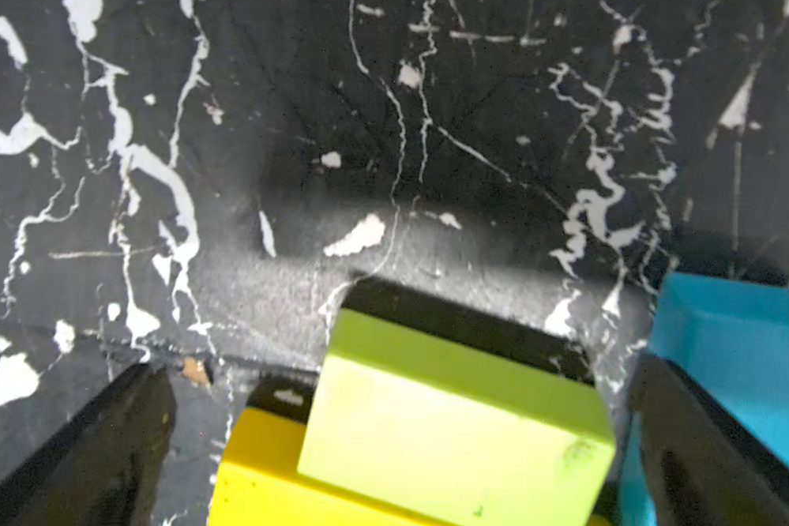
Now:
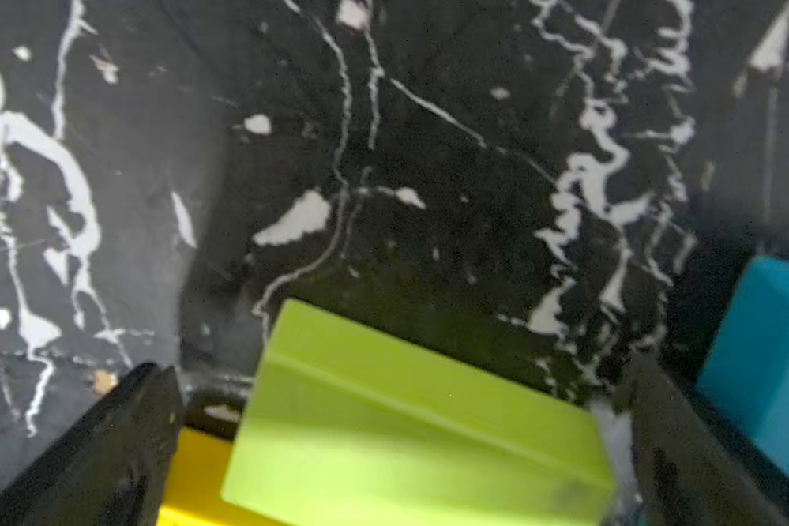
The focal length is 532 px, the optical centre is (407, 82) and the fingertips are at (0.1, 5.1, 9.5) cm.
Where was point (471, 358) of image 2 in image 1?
[498, 351]
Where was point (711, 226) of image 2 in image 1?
[690, 250]
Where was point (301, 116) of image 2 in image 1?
[366, 154]
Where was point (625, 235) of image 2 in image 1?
[622, 256]
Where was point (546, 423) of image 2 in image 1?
[561, 403]
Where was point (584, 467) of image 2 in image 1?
[592, 437]
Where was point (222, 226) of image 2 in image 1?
[298, 240]
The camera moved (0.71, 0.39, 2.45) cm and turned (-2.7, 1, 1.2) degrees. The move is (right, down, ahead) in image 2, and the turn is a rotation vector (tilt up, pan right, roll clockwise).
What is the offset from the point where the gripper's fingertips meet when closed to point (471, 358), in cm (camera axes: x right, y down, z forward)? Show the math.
Match in image 1: (498, 351)
Lens distortion: small, but non-square pixels can throw off triangulation
Depth by eye: about 9.7 cm
Right of the camera: about 1.2 cm
Down from the camera: about 4.7 cm
From the fingertips = (right, down, depth) - fingertips = (1.2, 4.7, 9.7) - (0.1, 5.1, 9.5) = (1.1, -0.4, 0.2) cm
Would closing now pinch that exact spot? yes
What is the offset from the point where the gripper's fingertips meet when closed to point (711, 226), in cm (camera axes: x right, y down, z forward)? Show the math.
Match in image 1: (690, 250)
Lens distortion: small
Corrected for the turn = (690, 250) rotated by (2.7, -1, -1.2) degrees = (678, 216)
Shift in x = 678 - 711 = -33 px
Pixels from centre = 678 - 407 = 271 px
Depth = (focal length * move right - pixels from centre * move ahead) / shift = (532 * 0.71 - 271 * 2.45) / (-33) = (377.72 - 663.95) / (-33) = -286.23 / (-33) = 8.7 cm
Right of the camera: about 5.0 cm
Down from the camera: about 2.2 cm
From the fingertips = (right, down, depth) - fingertips = (5.0, 2.2, 8.7) - (0.1, 5.1, 9.5) = (4.9, -2.9, -0.8) cm
Would closing now pinch that exact spot? no
